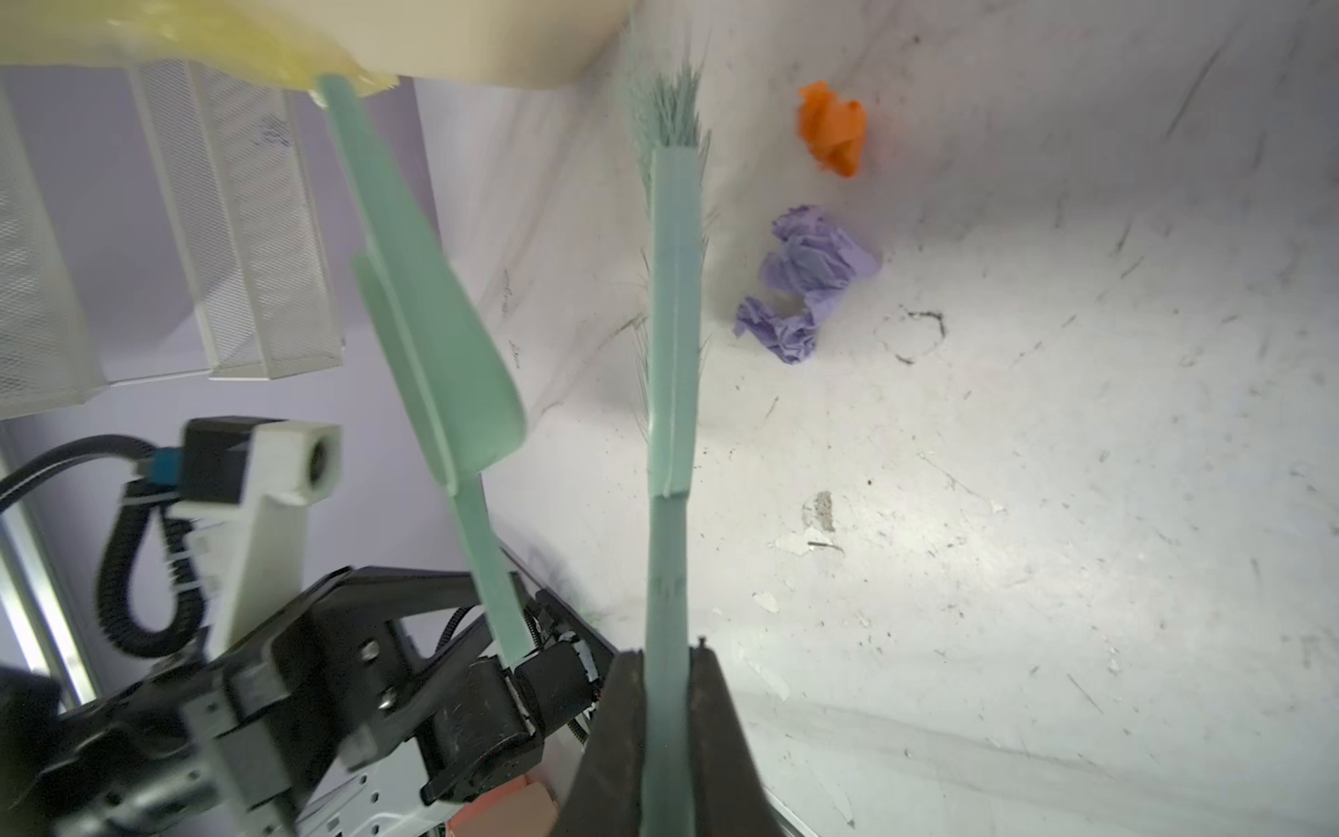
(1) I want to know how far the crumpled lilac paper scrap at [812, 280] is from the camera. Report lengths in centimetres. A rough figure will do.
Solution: 19cm from the camera.
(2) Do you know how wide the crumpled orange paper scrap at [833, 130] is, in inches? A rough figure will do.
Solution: About 1in, judging by the image.
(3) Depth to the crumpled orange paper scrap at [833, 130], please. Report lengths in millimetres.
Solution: Approximately 172mm.
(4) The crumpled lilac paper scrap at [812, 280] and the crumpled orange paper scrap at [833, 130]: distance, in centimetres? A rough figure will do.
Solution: I get 5cm.
